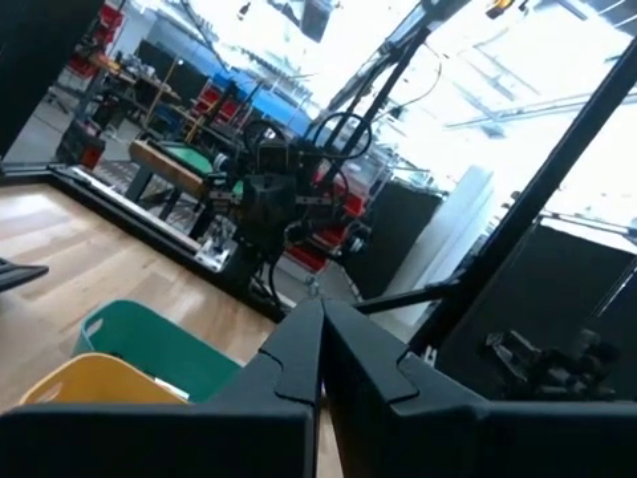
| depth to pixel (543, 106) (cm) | 423 |
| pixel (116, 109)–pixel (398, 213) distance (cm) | 326 |
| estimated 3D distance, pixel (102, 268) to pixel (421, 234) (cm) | 435 |
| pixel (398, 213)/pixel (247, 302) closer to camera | pixel (247, 302) |
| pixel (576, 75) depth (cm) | 365 |
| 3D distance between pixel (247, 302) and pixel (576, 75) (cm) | 391 |
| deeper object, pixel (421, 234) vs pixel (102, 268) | pixel (421, 234) |
